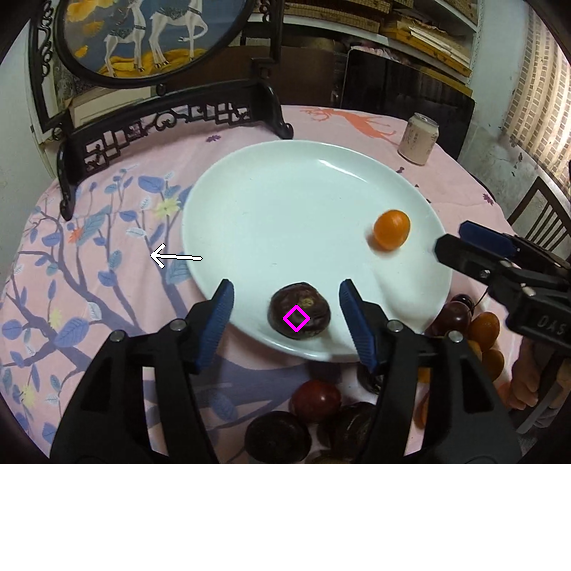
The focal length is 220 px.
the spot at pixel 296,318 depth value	12.4cm
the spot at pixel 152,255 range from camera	17.3cm
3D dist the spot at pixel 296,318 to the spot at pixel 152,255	14.1cm
